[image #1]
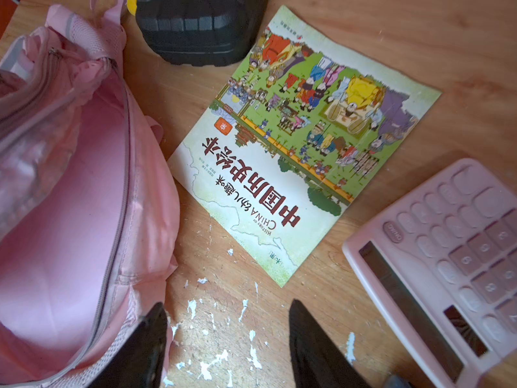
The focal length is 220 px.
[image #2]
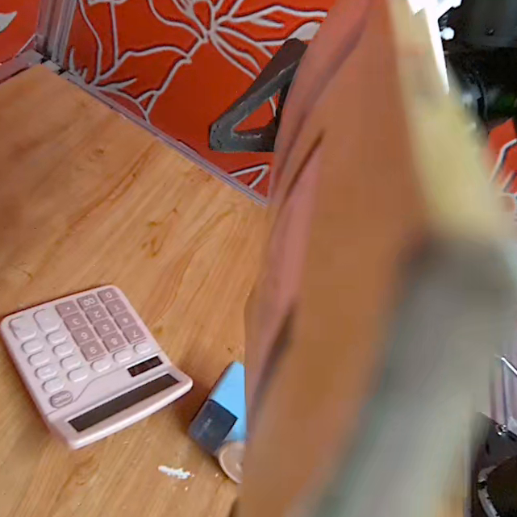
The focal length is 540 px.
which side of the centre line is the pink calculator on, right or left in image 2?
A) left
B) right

A)

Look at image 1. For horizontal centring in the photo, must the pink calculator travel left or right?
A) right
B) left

B)

